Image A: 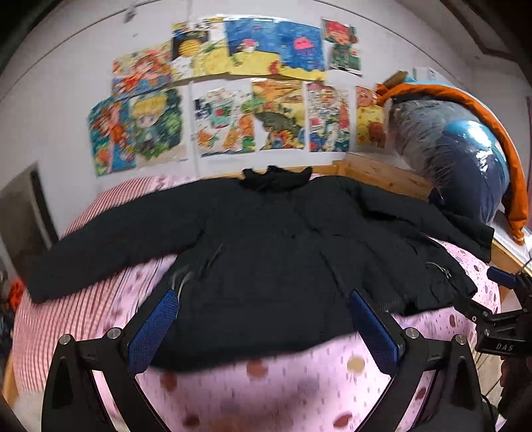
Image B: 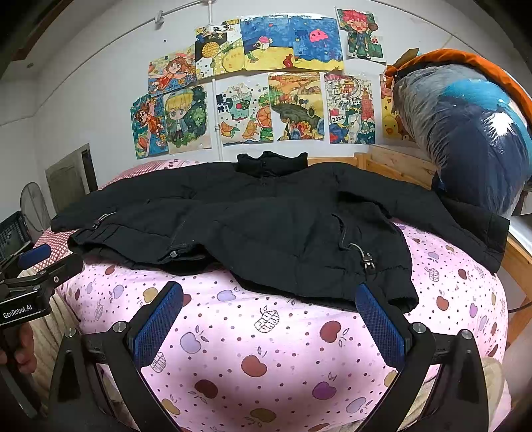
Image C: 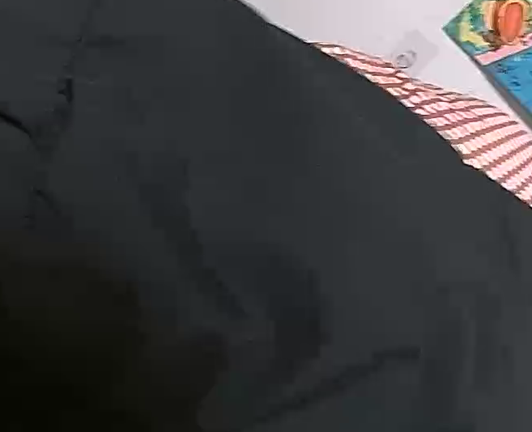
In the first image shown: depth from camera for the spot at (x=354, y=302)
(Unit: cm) 9.9 cm.
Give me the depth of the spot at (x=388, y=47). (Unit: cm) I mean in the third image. 81.3 cm.
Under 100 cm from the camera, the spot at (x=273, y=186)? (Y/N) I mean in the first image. Y.
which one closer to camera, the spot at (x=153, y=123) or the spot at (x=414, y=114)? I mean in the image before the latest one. The spot at (x=414, y=114).
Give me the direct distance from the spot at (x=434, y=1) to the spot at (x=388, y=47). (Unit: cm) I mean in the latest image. 11.7 cm.
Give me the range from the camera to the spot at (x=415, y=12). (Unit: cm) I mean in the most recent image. 78.4 cm.
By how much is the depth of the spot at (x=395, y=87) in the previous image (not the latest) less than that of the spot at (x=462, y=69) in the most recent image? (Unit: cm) 30.1 cm.
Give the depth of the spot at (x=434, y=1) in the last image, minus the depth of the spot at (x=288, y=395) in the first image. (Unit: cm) 63.3 cm.
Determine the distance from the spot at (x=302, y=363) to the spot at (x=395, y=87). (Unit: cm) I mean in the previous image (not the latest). 73.0 cm.
